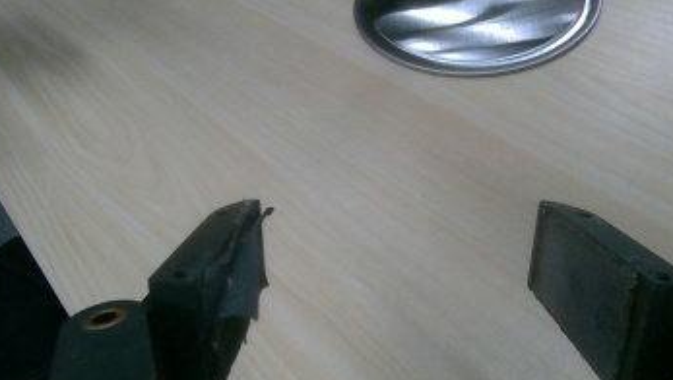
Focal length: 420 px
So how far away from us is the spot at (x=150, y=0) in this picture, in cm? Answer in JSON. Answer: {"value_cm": 33.0}
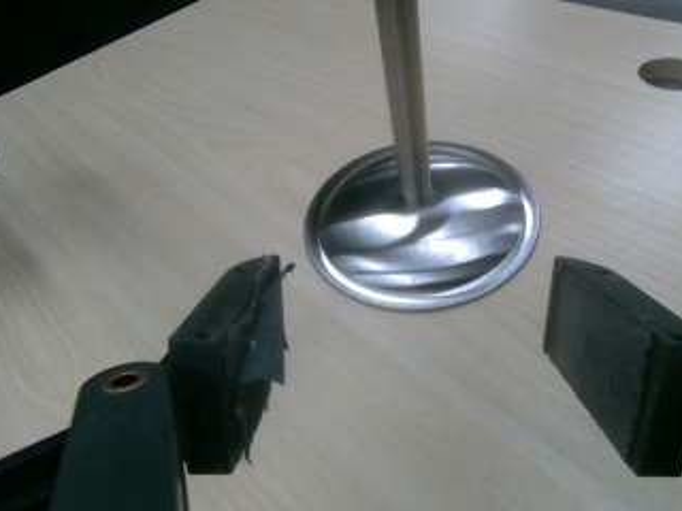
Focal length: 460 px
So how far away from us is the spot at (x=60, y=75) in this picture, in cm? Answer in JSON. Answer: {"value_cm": 53.4}
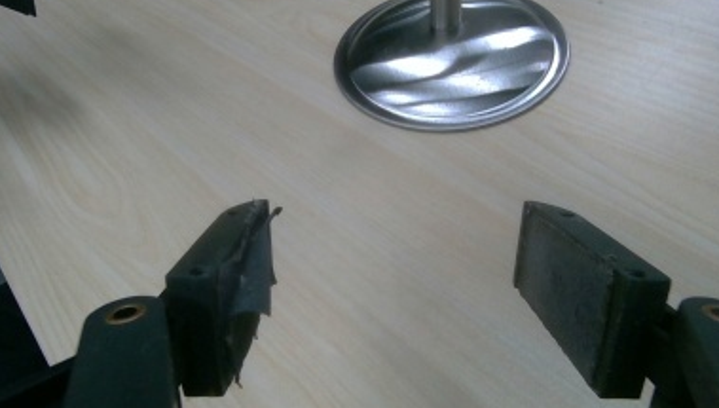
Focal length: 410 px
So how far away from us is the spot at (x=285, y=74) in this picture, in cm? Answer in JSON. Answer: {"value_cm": 28.0}
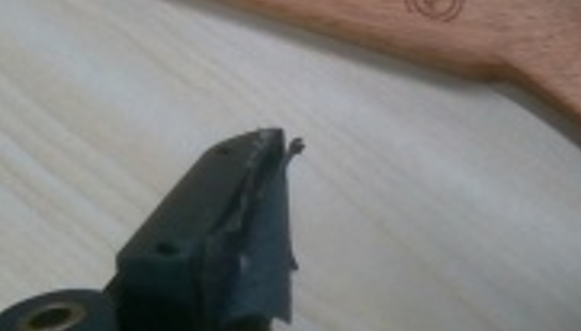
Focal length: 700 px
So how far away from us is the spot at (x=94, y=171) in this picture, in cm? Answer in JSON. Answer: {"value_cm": 15.1}
